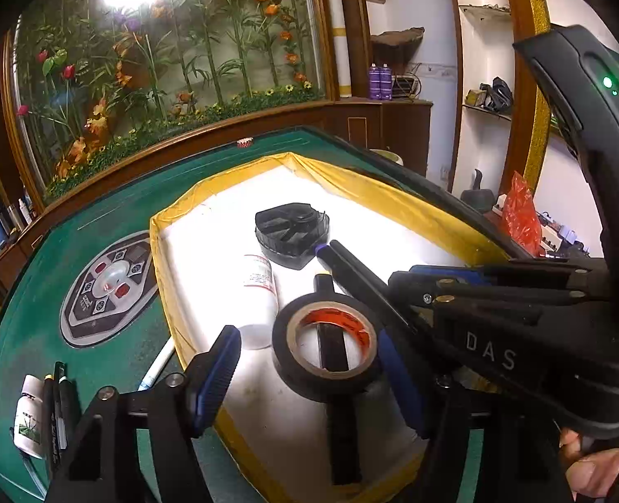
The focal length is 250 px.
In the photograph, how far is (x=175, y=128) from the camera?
3.416ft

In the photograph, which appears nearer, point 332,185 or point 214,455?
point 214,455

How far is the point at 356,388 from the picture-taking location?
10.8cm

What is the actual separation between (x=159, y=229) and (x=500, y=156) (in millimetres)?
1359

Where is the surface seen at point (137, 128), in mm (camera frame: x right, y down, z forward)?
(-875, -640, 964)

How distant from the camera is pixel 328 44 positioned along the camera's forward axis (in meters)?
1.016

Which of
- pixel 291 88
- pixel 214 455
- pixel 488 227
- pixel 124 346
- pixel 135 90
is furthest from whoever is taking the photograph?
pixel 291 88

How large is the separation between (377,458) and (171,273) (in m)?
0.213

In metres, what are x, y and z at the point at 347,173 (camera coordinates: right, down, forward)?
(0.037, -0.077, 0.239)

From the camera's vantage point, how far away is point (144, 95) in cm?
88.0

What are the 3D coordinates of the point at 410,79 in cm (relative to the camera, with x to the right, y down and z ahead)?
(61.2, -105.4, 119.4)

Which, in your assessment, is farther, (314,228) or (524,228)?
(524,228)

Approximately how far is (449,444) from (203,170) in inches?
21.28

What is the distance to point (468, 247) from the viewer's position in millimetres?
156

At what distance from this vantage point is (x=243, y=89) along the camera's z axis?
110.0 cm

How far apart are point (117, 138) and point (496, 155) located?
1.906 m

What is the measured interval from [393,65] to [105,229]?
1642 mm

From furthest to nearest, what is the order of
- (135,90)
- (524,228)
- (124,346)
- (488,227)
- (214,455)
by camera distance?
(135,90) > (524,228) > (488,227) > (124,346) > (214,455)

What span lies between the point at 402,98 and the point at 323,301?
154.0 cm

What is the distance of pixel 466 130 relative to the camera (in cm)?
93.1

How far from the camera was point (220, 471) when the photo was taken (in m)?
0.096

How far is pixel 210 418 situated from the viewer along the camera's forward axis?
0.064 metres

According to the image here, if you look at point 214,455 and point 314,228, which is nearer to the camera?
point 214,455
